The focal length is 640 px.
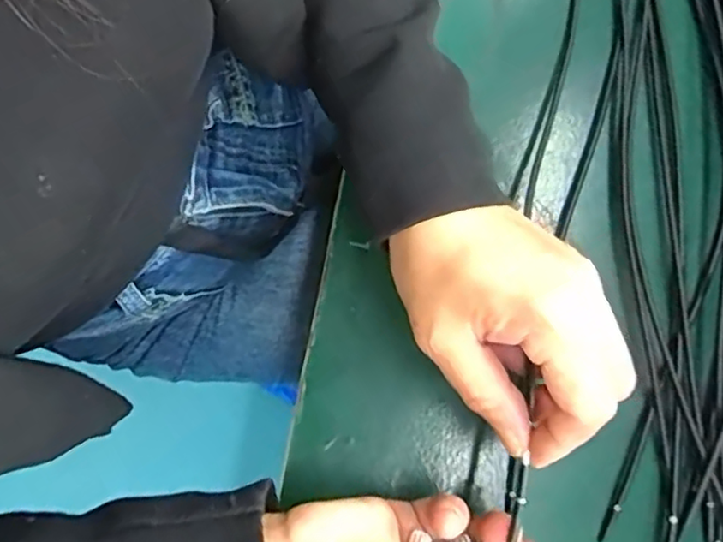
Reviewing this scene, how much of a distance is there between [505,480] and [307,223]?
0.231 metres

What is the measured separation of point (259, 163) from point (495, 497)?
231 mm

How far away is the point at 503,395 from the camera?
0.259 m

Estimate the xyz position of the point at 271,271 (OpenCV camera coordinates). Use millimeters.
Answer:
(-65, -2, 464)

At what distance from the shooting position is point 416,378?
0.342 m

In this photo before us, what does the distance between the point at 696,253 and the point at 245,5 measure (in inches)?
10.50

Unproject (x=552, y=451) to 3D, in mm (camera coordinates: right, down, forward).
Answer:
(74, 69, 258)

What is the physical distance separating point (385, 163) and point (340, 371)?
0.130m

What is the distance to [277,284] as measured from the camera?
46.1 cm

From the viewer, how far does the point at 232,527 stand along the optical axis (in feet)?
0.837

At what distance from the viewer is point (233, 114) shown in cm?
36.9

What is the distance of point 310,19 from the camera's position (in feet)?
0.902

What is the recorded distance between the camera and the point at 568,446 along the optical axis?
0.253 meters

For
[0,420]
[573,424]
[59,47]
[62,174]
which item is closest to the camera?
[59,47]

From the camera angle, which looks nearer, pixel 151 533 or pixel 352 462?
pixel 151 533

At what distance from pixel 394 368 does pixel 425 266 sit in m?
0.106

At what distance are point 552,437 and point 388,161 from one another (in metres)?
0.124

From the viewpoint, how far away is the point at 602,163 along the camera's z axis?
1.179 ft

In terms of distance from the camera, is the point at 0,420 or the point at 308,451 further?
the point at 308,451

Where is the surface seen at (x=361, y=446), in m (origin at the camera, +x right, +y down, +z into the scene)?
(0.000, 0.085, 0.329)

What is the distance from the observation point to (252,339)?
1.522 feet

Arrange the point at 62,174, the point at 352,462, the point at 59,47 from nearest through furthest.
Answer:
the point at 59,47, the point at 62,174, the point at 352,462
